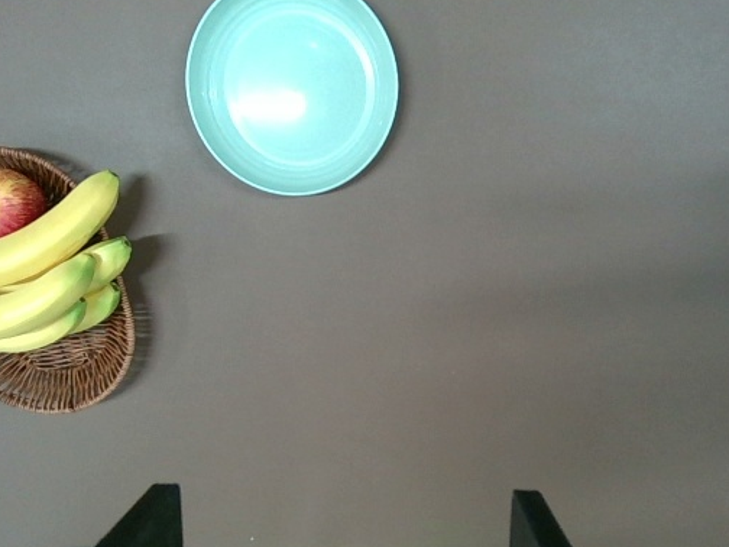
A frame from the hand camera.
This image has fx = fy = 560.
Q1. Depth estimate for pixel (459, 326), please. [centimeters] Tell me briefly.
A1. From where the picture was taken, pixel (459, 326) is about 60.3 cm away.

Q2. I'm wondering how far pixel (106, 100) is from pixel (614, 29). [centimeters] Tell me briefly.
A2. distance from pixel (614, 29) to pixel (106, 100) is roughly 49.6 cm

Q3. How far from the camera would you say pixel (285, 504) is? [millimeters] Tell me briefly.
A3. The distance from the camera to pixel (285, 504) is 658 mm.

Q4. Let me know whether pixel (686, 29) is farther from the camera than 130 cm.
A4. No

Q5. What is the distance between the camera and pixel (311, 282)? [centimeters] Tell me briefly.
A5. The range from the camera to pixel (311, 282) is 59.9 cm.

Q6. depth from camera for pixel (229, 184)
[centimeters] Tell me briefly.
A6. Seen from the camera, pixel (229, 184) lies at a depth of 58.1 cm.

